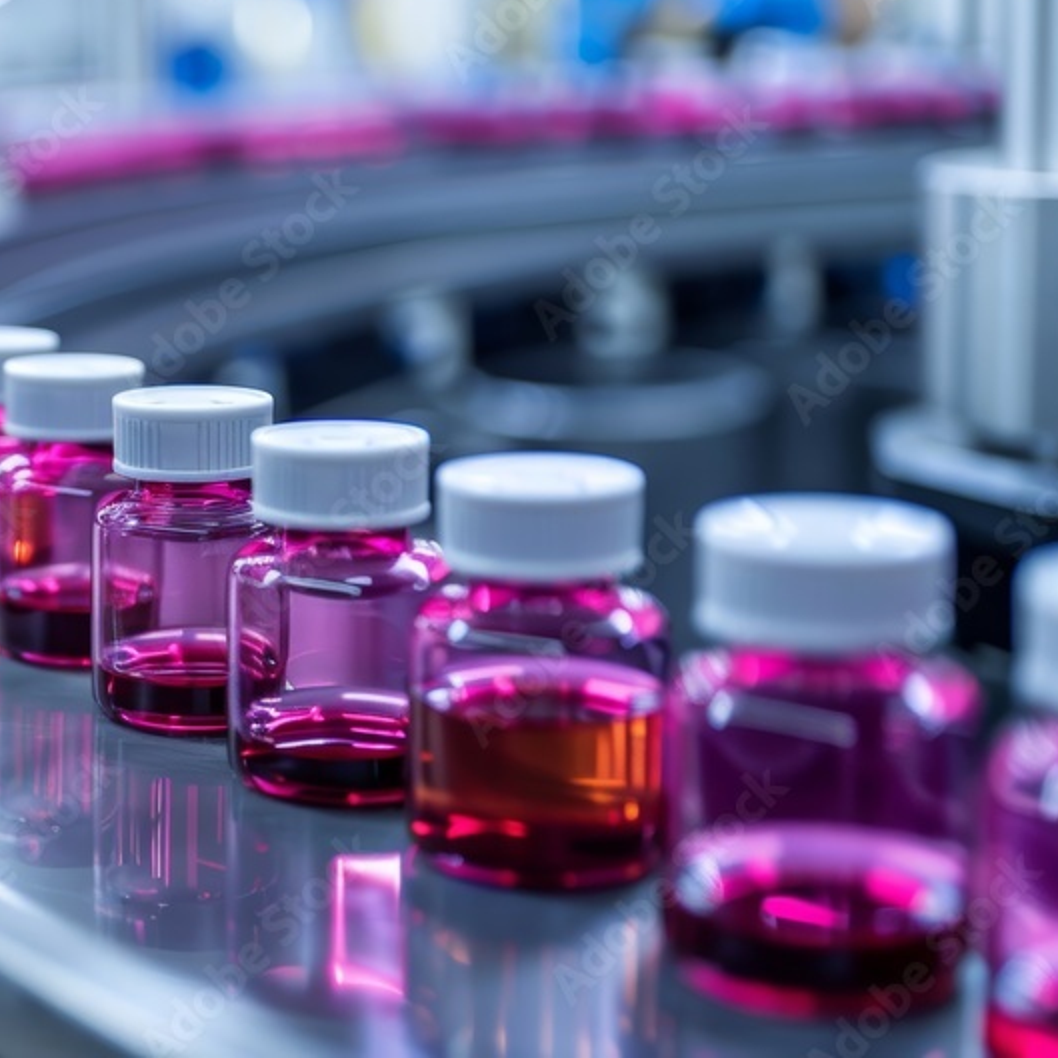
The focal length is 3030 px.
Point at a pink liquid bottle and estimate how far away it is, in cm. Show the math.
Pixel: (823, 763)
Edges: (819, 1015), (823, 495)
Size in the image = √((823 - 819)² + (1015 - 495)²) = 520 px
Physical size ≈ 7.2 cm
Depth = focal length · physical size / size in the image = 3030 · 7.2 / 520 = 42.0 cm
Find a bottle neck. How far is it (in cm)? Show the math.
Pixel: (541, 587)
Edges: (459, 577), (621, 585)
Size in the image = √((621 - 459)² + (585 - 577)²) = 162 px
Physical size ≈ 2.5 cm
Depth = focal length · physical size / size in the image = 3030 · 2.5 / 162 = 46.8 cm
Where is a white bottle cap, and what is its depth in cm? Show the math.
Pixel: (825, 573)
Edges: (699, 569), (949, 579)
Size in the image = √((949 - 699)² + (579 - 569)²) = 250 px
Physical size ≈ 3.4 cm
Depth = focal length · physical size / size in the image = 3030 · 3.4 / 250 = 41.2 cm
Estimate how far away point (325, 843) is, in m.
0.486
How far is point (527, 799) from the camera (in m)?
0.452
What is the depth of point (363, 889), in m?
0.465
